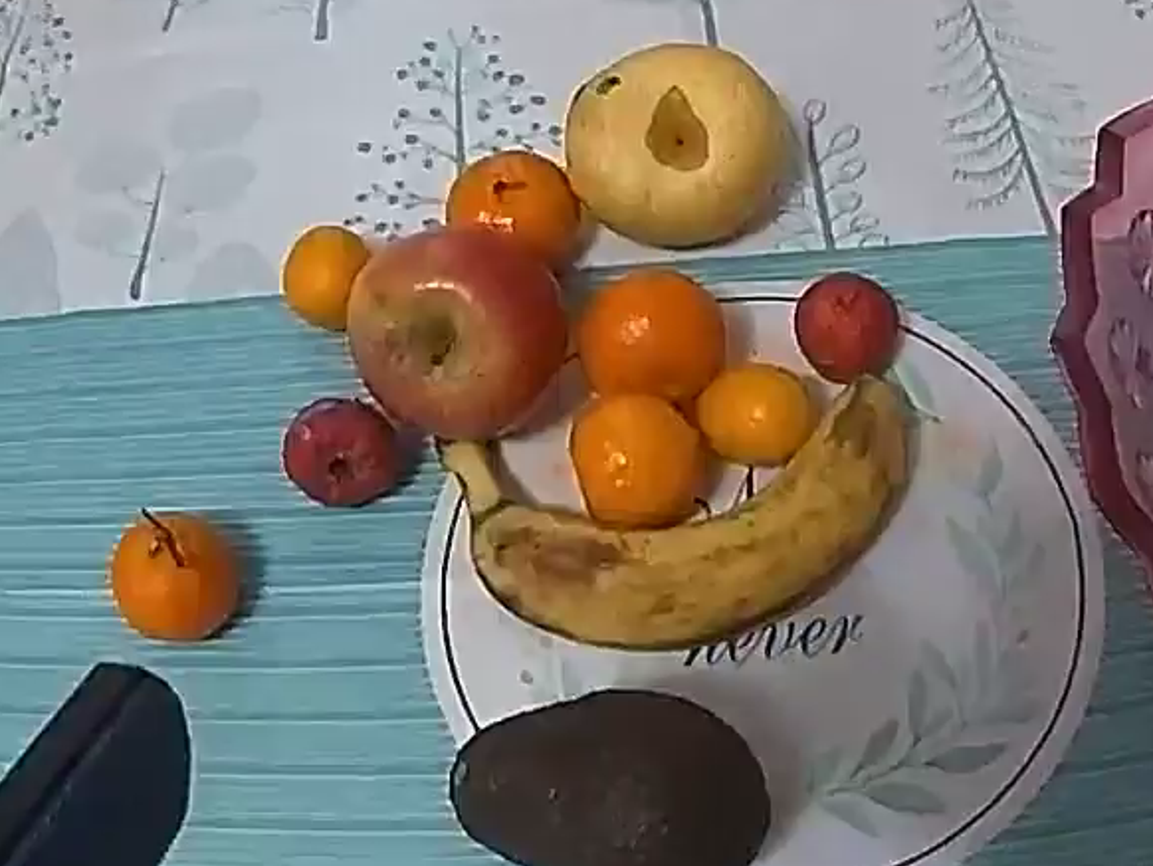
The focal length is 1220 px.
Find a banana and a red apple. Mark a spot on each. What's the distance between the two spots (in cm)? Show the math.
Banana: pixel (694, 557), depth: about 33.1 cm
Red apple: pixel (460, 327), depth: about 34.5 cm
Offset across the image: about 9.2 cm
Depth offset = 34.5 - 33.1 = 1.4 cm
Total distance = sqrt(offset across the image^2 + depth offset^2) = sqrt(9.2^2 + 1.4^2) = 9.3 cm
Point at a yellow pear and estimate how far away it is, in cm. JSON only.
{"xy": [676, 143], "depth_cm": 39.7}
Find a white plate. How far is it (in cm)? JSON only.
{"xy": [967, 674], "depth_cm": 34.0}
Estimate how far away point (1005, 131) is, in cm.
45.2
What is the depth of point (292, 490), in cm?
38.0
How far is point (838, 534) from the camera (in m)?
0.339
